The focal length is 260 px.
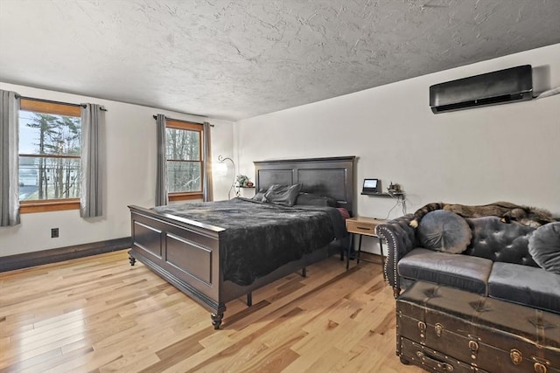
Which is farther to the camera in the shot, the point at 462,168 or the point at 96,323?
the point at 462,168

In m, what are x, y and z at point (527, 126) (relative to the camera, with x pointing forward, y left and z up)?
(2.57, -2.49, 0.61)

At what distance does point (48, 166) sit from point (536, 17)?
5857mm

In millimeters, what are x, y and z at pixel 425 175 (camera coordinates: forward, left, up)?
(3219, -1836, 143)

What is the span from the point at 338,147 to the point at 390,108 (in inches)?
36.8

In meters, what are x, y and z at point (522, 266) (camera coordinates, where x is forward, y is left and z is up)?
(2.13, -2.03, -0.67)

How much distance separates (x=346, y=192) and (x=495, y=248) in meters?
1.83

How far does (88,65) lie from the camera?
2848mm

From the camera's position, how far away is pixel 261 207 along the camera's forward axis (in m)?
3.80

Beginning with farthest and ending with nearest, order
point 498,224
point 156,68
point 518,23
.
1. point 156,68
2. point 498,224
3. point 518,23

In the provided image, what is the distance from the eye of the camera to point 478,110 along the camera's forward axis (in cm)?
285

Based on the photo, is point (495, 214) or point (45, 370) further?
point (495, 214)

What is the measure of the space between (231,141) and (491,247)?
500 cm

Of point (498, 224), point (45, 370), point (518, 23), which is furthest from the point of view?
point (498, 224)

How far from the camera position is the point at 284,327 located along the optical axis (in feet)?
6.84

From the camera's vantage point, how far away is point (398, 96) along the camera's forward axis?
342 centimetres

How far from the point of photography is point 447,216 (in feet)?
8.71

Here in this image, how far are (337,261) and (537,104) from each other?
9.18 ft

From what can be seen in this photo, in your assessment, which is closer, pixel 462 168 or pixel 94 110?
pixel 462 168

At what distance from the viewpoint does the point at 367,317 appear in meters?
2.21

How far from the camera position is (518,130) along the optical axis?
262 cm

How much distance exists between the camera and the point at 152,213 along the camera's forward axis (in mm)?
3029

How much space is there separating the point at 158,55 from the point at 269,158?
289 centimetres
